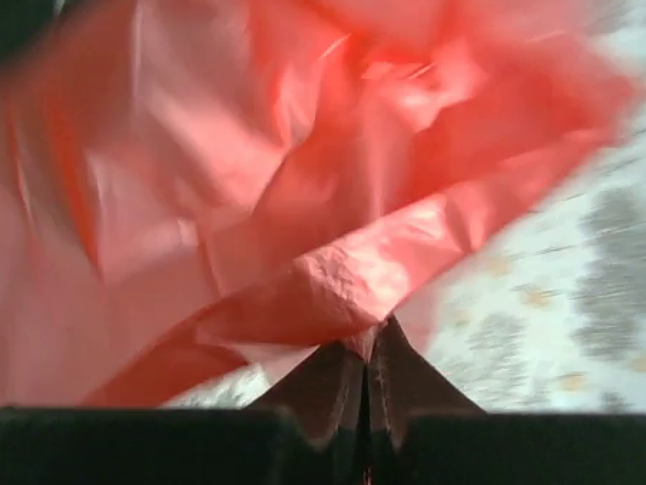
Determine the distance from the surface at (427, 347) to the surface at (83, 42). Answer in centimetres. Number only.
26
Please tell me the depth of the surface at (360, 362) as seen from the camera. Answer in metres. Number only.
0.10
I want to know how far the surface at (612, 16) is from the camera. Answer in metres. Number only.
0.37
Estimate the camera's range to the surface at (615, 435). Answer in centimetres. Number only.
3
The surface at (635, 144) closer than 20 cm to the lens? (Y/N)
N.
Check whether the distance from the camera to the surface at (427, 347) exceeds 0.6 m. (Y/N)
N.
